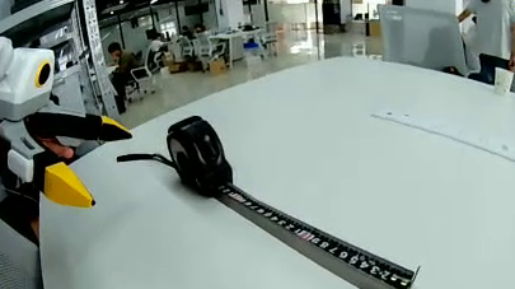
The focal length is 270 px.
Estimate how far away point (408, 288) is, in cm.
17.5
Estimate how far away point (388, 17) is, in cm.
95.6
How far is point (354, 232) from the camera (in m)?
0.244
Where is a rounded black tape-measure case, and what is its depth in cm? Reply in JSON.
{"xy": [195, 145], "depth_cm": 28.1}
